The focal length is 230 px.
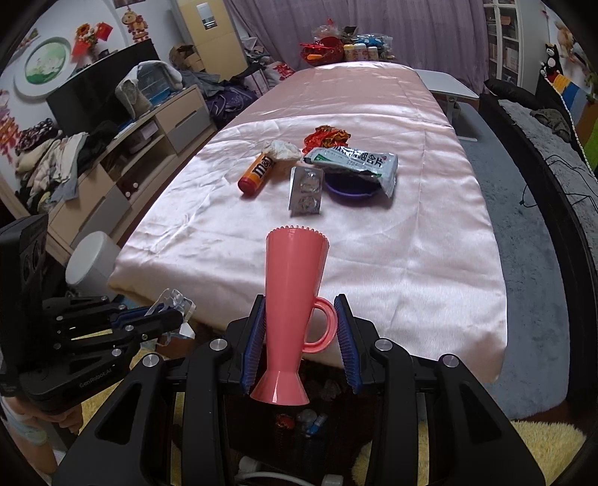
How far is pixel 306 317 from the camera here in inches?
4.37

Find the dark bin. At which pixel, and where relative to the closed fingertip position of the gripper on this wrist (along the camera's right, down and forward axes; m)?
(299, 422), offset (0.002, 0.360, 0.278)

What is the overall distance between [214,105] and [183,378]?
2.029m

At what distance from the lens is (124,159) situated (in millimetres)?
1149

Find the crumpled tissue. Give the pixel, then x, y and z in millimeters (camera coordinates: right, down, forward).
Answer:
[282, 150], at (-21, -129, 291)

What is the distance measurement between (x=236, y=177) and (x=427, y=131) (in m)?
0.328

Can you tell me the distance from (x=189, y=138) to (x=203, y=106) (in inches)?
12.26

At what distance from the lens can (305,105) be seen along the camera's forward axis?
48.0cm

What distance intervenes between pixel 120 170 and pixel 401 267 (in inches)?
61.46

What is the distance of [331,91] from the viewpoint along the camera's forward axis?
20.42 inches

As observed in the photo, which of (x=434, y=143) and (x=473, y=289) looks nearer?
(x=473, y=289)

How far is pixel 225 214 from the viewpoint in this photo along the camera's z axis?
0.964ft

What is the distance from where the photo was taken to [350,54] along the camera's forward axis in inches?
30.59

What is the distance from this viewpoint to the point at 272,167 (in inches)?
12.64

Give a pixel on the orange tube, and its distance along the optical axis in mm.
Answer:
[256, 174], 293 mm

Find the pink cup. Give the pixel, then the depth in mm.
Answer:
(293, 295), 109 mm

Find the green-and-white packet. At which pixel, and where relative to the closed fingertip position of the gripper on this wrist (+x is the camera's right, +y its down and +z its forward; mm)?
(353, 162), offset (64, -134, 121)

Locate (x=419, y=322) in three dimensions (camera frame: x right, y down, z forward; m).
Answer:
(0.094, 0.059, 0.154)

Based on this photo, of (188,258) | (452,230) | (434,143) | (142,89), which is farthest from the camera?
(142,89)

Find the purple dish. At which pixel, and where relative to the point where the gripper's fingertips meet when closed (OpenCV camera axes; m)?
(349,188), offset (0.056, -0.100, 0.116)

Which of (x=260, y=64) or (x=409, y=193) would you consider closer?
(x=409, y=193)

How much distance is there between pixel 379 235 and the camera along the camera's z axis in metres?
0.215

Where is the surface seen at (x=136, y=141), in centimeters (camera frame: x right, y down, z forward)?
(-110.2, -71.4, 116.1)
